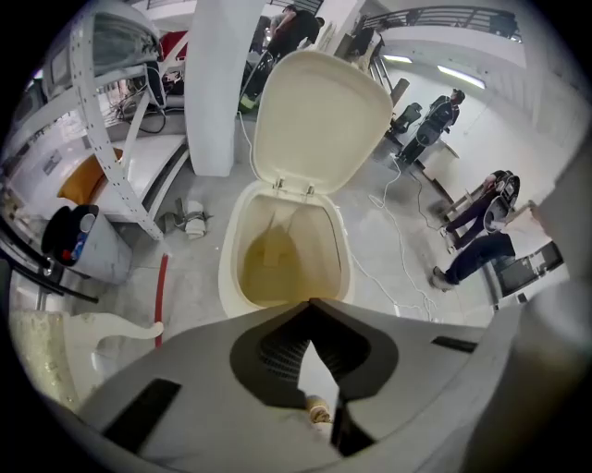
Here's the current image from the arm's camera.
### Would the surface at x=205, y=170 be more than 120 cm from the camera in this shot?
No

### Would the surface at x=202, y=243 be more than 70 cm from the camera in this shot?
No

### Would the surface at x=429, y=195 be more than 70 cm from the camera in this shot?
Yes

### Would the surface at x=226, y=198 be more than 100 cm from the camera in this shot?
No

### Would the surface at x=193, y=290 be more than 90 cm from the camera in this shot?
No

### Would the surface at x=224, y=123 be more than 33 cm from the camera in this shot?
Yes

